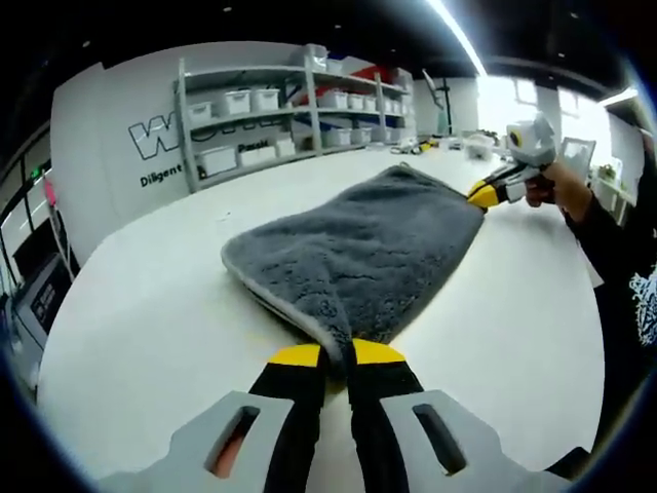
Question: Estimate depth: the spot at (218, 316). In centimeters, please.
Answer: Maybe 15.8 cm.

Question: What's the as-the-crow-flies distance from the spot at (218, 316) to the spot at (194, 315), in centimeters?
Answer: Just about 2.8 cm.

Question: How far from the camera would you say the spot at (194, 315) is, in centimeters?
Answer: 16.0 cm from the camera.

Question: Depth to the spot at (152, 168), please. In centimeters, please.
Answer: The spot at (152, 168) sits about 168.3 cm away.

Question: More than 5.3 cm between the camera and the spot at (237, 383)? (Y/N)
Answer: Y

